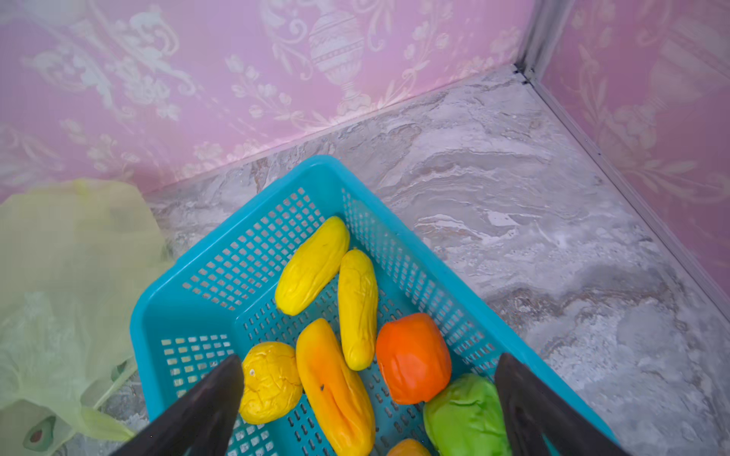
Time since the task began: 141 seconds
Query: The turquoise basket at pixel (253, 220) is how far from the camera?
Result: 292 millimeters
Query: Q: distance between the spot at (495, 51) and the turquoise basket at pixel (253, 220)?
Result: 472 millimeters
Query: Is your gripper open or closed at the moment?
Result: Open
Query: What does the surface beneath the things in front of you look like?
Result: Grey and white marble-patterned
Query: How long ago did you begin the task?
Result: I began the task 141 seconds ago.
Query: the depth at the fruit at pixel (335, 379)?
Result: 251 millimeters
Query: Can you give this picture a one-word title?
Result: Produce
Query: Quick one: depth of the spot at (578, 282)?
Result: 285 millimeters
